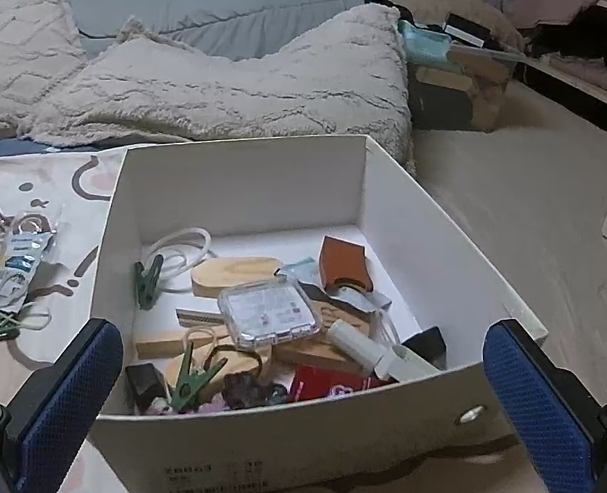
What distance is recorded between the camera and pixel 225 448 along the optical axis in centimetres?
19.9

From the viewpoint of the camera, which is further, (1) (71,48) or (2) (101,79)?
(1) (71,48)

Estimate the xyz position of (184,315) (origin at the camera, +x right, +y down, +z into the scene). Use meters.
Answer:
(-0.105, 0.062, 0.366)

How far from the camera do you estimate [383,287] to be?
429 mm

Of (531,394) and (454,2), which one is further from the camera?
(454,2)

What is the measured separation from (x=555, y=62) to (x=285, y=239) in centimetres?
117.7

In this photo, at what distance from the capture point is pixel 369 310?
0.36 metres

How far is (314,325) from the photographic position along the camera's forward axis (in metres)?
0.34

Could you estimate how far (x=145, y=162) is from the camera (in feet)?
1.34

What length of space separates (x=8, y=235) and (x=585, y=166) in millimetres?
1016

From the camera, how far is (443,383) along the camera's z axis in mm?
210

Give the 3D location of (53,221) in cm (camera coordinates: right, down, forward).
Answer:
(-29.0, -2.2, 43.9)

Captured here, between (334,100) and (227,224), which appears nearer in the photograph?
(227,224)

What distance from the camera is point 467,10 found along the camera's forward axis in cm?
108.5

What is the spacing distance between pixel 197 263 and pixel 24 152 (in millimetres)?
408

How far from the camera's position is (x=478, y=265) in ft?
0.95

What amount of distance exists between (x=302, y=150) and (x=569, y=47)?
3.890 ft

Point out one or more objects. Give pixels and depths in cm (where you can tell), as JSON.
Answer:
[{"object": "box", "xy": [232, 179], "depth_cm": 44.4}, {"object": "clear case", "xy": [270, 312]}]
